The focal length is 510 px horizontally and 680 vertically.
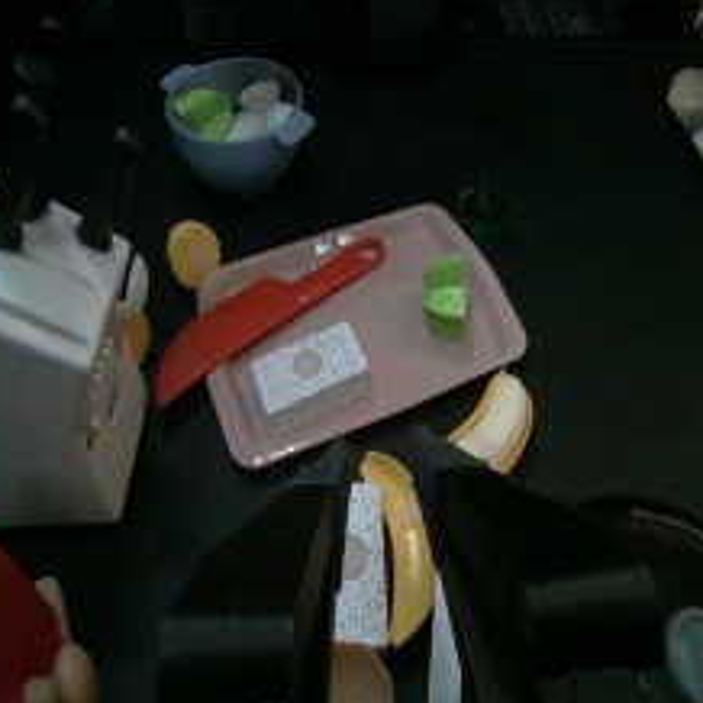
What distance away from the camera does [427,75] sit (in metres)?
0.631

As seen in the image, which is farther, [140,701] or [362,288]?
[362,288]

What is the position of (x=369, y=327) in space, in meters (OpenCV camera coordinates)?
(0.015, -0.014, 0.415)

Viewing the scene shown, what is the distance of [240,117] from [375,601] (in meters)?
0.388

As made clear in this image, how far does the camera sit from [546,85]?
623 millimetres

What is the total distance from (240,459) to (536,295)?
26.9 cm

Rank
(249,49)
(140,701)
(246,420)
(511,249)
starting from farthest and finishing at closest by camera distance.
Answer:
(249,49) > (511,249) > (246,420) > (140,701)

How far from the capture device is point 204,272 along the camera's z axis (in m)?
0.438

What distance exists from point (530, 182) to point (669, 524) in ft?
1.064

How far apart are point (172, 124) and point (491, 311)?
1.036 ft

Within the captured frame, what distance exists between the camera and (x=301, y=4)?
0.699m

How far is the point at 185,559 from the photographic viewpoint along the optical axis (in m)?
0.315

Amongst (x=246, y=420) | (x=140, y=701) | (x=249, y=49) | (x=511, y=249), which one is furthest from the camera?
(x=249, y=49)

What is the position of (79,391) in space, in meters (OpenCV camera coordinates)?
(-0.138, 0.016, 0.261)

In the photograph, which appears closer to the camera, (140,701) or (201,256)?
(140,701)

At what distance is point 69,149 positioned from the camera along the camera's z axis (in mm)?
555

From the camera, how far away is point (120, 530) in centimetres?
32.6

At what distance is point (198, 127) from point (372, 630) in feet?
1.300

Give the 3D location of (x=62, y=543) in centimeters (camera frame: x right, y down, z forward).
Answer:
(-18.2, 9.1, 32.1)

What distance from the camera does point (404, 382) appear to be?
38.4 cm

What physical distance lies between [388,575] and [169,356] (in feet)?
0.679

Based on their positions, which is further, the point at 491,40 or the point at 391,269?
the point at 491,40

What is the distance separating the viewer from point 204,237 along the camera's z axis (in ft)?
1.427
